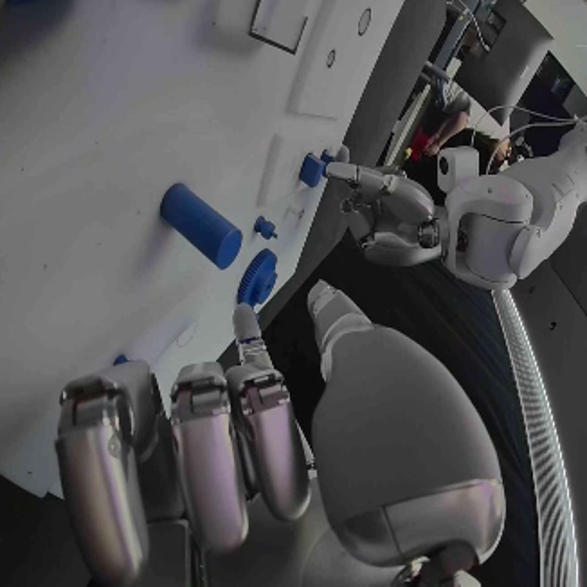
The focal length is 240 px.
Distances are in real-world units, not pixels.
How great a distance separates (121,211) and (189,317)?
0.105 meters

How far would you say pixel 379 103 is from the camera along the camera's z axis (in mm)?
362

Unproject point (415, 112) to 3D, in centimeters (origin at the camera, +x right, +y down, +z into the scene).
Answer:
(77.1, -100.8, 135.0)

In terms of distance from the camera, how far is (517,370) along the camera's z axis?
4.401ft

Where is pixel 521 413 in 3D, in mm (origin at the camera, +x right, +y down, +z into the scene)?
(1566, 614, 1089)

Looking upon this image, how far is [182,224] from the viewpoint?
0.326ft

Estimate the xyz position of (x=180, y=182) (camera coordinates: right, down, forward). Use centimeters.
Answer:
(-5.4, -4.3, 10.6)

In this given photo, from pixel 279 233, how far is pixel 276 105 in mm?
134

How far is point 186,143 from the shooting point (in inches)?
3.98

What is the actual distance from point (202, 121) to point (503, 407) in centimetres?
179.0

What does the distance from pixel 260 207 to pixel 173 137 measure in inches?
4.69

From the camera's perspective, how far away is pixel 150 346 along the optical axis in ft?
0.452

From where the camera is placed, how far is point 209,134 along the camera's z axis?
4.53 inches

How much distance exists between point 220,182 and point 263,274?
12.1 centimetres

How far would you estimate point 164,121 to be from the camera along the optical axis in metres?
0.088

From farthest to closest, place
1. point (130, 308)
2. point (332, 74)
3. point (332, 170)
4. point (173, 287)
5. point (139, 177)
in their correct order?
point (332, 170) → point (332, 74) → point (173, 287) → point (130, 308) → point (139, 177)

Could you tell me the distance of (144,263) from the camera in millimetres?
106

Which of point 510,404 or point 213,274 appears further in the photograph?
point 510,404

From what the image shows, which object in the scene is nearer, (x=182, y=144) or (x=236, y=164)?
(x=182, y=144)

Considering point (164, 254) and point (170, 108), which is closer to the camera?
point (170, 108)

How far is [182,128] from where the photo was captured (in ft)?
0.318

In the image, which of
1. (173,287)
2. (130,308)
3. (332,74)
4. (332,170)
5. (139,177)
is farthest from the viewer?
(332,170)

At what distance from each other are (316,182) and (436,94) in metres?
1.553
